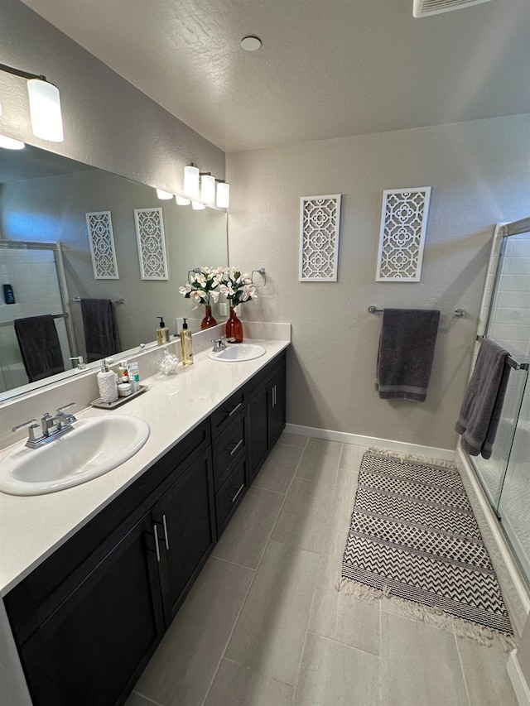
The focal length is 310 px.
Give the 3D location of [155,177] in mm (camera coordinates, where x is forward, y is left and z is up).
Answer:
(1762, 618, 989)

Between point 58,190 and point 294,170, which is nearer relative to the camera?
point 58,190

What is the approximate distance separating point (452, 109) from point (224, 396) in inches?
79.6

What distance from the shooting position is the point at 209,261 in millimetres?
2365

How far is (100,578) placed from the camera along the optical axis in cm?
87

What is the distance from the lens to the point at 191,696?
1099 millimetres

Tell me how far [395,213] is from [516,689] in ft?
7.74

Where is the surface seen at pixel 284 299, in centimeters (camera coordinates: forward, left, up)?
(252, -16, 43)

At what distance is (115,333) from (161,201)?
842 millimetres

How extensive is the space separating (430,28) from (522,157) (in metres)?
1.13

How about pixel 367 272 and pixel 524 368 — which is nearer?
pixel 524 368

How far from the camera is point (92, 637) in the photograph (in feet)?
2.83

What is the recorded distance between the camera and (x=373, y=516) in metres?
1.90

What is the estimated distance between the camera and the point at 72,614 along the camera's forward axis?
796 mm

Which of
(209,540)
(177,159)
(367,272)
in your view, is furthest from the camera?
(367,272)

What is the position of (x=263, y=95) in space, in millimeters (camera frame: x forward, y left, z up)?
(1616, 6, 1331)

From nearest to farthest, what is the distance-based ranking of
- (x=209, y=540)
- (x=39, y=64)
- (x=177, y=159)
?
(x=39, y=64) < (x=209, y=540) < (x=177, y=159)

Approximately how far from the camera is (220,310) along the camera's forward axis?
262cm

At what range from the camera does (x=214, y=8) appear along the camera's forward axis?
3.57 feet

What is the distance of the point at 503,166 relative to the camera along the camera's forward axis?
1.88 meters

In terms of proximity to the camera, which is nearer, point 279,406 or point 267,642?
point 267,642

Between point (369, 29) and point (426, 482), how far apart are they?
246 centimetres

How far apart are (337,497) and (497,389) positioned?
1138mm
